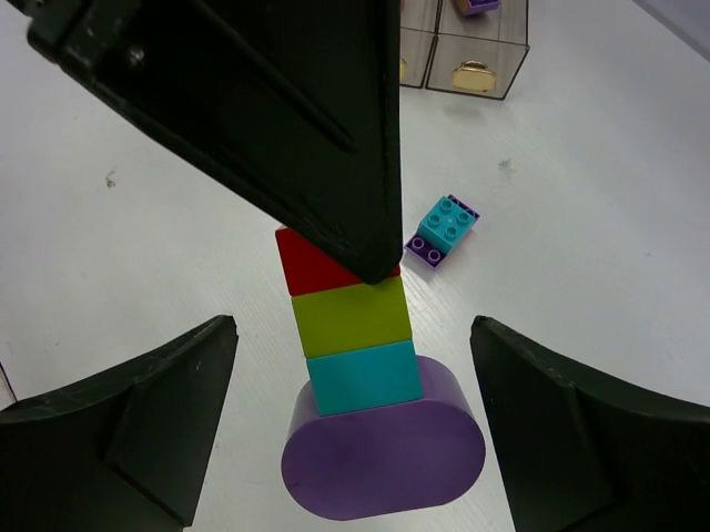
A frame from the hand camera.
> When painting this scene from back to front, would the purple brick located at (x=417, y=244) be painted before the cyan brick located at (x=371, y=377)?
yes
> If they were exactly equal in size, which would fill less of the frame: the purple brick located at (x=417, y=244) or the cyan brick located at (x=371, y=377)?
the purple brick
